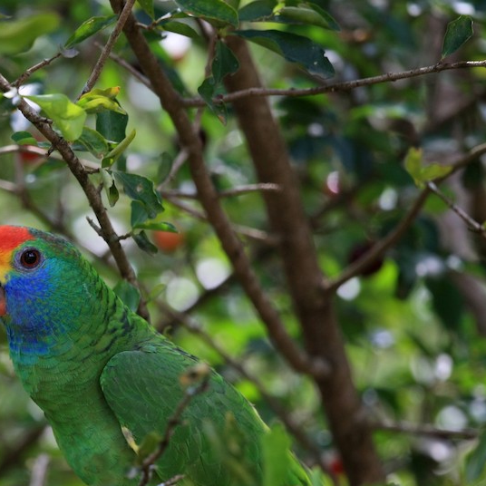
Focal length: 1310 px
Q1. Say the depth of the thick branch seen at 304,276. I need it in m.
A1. 1.260

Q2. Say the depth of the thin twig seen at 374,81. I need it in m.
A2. 0.908

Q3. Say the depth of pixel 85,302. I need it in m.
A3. 1.071

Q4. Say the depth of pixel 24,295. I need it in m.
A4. 1.069

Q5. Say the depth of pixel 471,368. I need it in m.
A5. 1.348

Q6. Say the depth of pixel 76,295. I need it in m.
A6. 1.068

